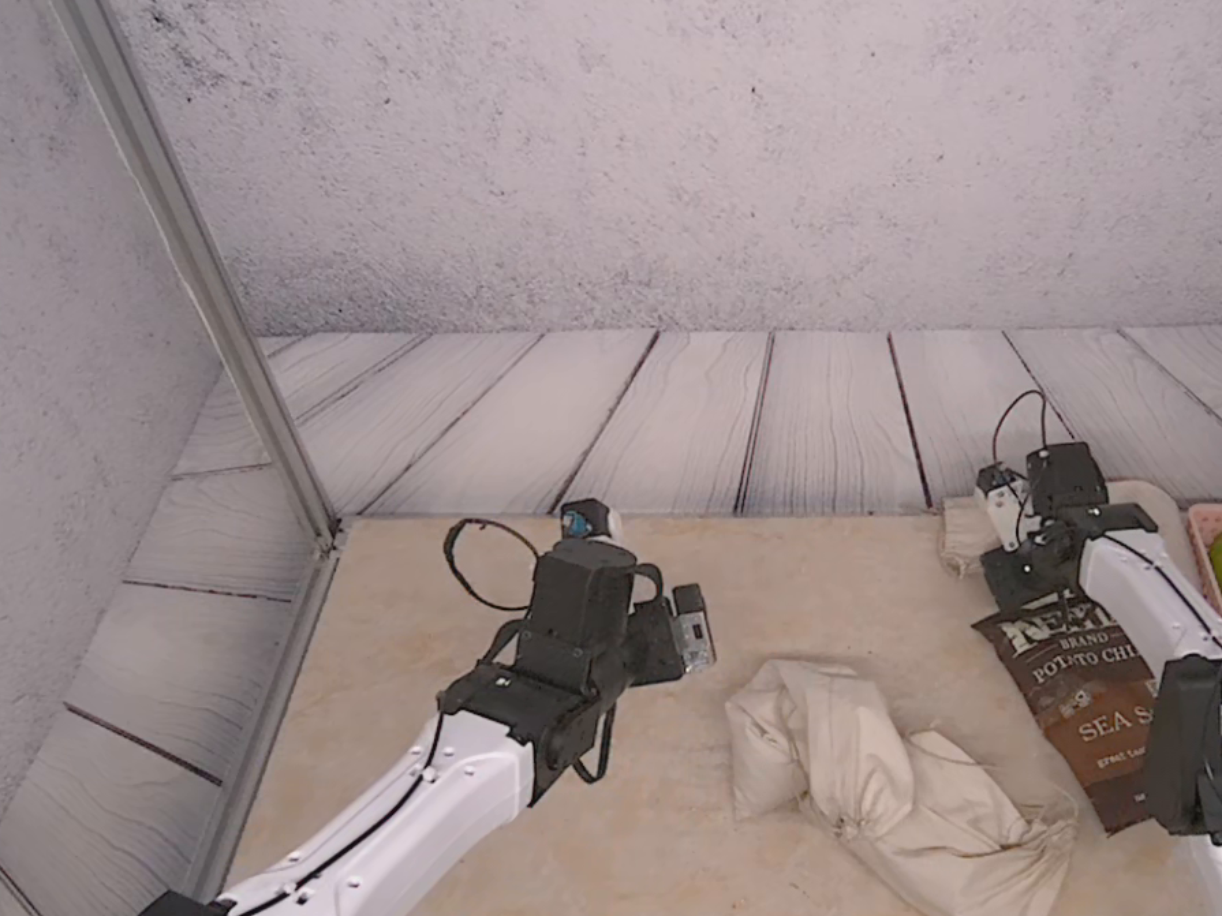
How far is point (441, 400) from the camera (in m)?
1.144
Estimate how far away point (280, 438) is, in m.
1.155
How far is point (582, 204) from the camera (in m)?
0.981
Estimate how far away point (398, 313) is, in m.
1.068
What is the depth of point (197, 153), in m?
0.935
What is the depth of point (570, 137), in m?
0.932
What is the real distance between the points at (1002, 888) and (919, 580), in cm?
42.2
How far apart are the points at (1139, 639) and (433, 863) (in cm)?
53.3
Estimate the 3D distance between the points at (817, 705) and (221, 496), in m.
0.659
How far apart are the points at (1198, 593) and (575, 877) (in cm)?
70.0
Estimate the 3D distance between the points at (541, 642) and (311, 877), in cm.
21.8
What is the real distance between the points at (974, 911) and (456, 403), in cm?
75.6
